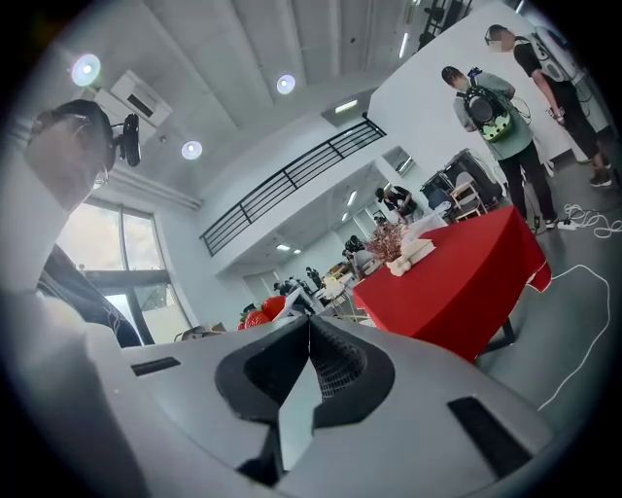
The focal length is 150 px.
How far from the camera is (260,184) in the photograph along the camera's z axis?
3.628 meters

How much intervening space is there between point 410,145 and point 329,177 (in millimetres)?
2261

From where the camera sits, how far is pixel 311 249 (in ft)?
19.069

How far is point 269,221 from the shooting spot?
138.38 inches

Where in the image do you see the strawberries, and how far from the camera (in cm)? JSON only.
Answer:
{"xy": [260, 313], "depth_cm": 17.3}

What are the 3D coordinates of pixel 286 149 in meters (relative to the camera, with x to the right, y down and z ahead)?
(-0.702, -2.691, 3.648)

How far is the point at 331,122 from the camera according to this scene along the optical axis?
3747 millimetres

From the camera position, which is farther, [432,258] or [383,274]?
[383,274]

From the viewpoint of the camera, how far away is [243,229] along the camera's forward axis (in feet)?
11.878

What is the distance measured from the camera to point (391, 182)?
3210 millimetres

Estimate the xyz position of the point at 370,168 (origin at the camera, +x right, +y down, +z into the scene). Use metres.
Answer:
(1.671, -2.161, 3.692)

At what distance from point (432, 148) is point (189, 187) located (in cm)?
652.4

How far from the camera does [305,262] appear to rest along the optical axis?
19.064 ft

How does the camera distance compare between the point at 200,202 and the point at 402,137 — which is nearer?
the point at 402,137

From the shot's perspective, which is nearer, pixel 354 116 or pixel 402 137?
pixel 402 137

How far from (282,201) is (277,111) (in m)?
2.806

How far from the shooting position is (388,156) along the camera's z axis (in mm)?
3430

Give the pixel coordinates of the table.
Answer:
(466,282)

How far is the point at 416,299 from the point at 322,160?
4.012 m
